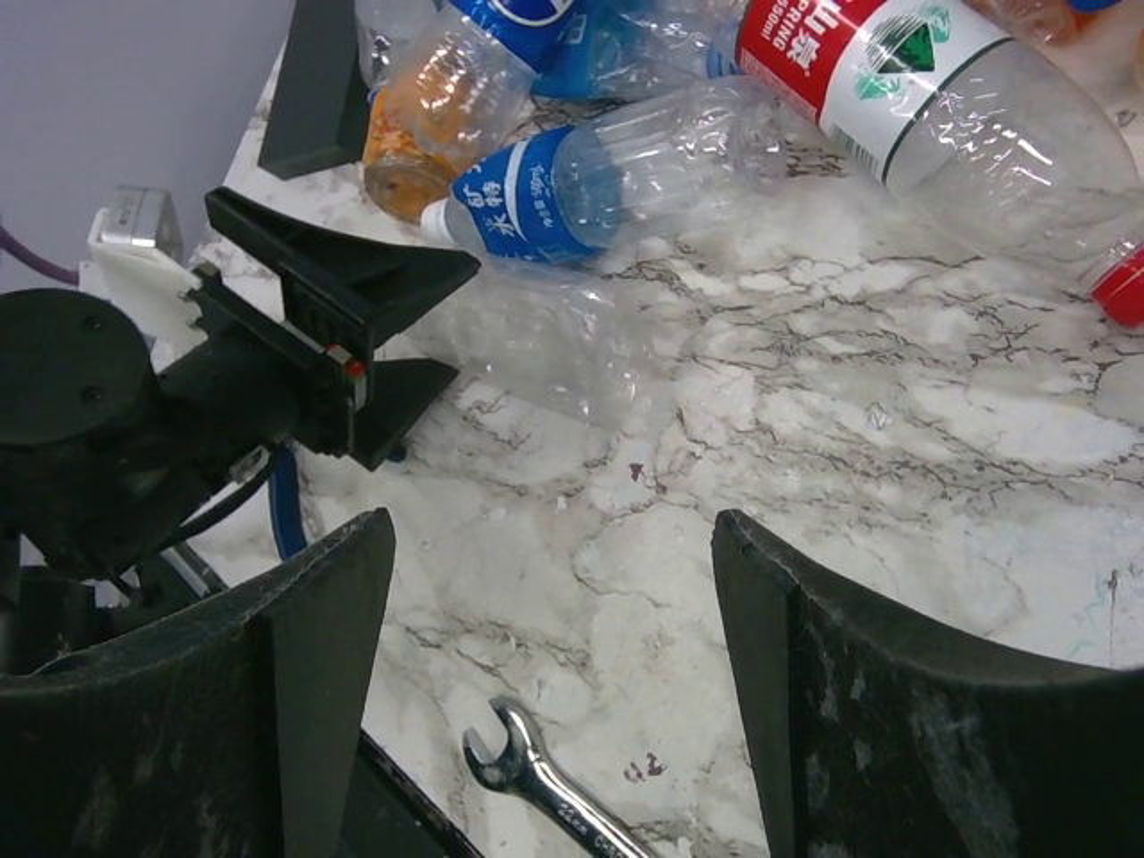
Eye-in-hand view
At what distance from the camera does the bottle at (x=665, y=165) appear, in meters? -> Maybe 0.351 m.
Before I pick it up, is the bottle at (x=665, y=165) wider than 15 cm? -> no
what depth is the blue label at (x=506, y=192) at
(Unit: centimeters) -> I'd say 35.4 cm.
